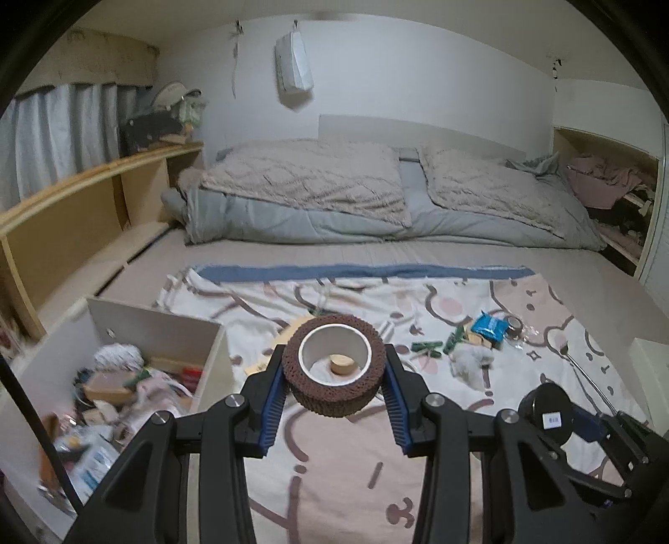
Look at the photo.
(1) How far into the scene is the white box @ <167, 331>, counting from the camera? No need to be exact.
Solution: Estimated at 29 cm.
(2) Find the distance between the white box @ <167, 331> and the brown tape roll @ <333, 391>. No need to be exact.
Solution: About 29 cm apart.
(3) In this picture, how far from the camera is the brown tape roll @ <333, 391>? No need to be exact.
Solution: Its depth is about 9 cm.
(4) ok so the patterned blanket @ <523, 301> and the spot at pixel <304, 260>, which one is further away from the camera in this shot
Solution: The spot at pixel <304, 260> lies farther out.
